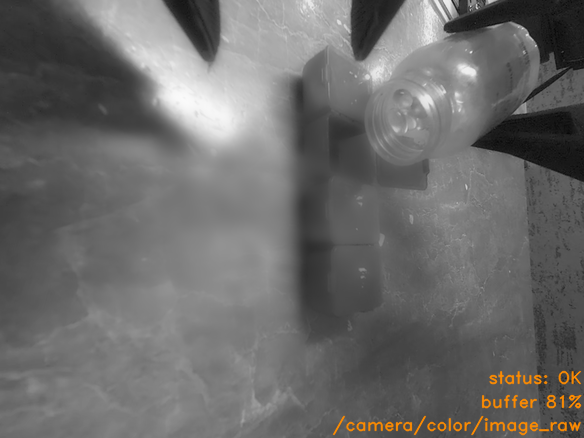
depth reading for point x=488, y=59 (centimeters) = 13.8
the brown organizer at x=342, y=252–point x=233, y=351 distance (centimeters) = 5.8
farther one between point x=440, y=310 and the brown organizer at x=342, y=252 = point x=440, y=310
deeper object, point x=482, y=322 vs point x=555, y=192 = point x=555, y=192
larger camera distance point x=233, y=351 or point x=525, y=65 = point x=525, y=65
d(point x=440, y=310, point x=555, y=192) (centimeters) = 52.6
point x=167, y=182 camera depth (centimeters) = 10.7
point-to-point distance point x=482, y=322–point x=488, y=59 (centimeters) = 28.7
